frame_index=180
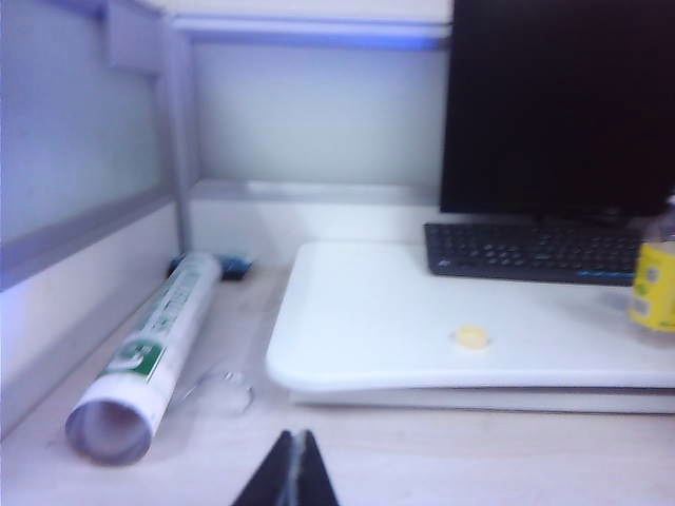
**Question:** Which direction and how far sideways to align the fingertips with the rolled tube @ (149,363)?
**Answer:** 6.9 inches left.

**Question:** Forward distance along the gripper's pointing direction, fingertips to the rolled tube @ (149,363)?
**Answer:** About 10.8 inches.

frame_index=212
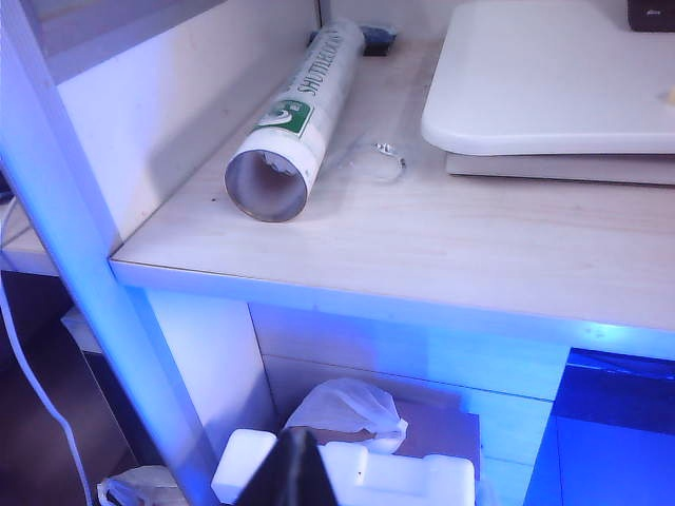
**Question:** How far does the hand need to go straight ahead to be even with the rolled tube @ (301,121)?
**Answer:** About 14.0 inches.

